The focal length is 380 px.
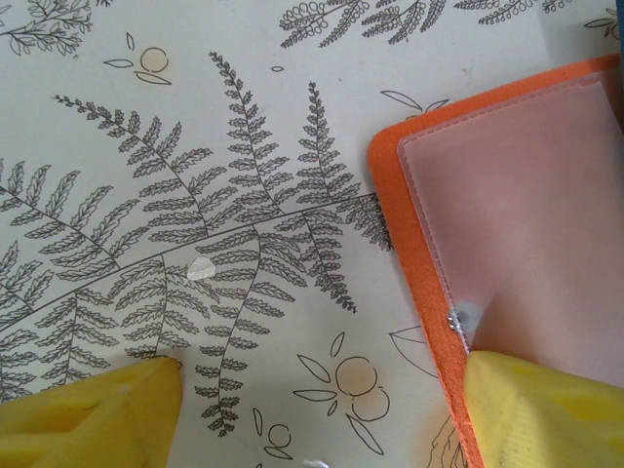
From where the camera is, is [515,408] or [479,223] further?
[479,223]

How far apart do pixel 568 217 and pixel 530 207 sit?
11mm

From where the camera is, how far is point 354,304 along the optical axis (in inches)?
3.88

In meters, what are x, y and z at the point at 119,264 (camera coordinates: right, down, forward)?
(-0.051, 0.008, 0.099)

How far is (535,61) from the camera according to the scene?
0.103m

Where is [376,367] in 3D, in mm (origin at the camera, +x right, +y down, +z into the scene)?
(16, 34, 97)

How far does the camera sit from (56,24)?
0.103m

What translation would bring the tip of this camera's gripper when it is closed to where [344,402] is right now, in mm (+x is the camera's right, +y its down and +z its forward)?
(6, 9, 3)

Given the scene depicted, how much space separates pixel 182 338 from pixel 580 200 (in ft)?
0.361

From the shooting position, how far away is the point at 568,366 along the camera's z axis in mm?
97

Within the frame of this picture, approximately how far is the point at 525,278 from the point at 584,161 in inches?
1.35

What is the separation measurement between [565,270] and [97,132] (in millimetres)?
130

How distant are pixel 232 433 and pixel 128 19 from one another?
0.374 ft

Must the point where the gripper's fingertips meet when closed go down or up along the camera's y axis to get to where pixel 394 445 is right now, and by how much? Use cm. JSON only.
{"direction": "down", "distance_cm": 1.9}

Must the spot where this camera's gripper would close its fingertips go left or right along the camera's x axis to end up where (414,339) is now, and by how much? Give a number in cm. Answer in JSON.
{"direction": "right", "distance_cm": 2.4}

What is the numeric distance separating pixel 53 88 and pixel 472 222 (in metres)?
0.118

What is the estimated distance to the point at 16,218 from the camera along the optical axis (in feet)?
0.327

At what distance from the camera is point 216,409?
0.317 feet

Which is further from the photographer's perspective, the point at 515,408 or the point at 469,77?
the point at 469,77

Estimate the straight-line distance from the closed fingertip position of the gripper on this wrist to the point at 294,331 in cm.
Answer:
1.3

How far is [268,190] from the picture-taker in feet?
0.329

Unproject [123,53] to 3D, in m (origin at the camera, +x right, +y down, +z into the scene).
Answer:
(-0.052, -0.050, 0.103)

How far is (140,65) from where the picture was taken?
0.336 ft

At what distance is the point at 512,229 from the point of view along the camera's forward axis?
99 millimetres

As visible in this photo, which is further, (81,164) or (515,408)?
(81,164)
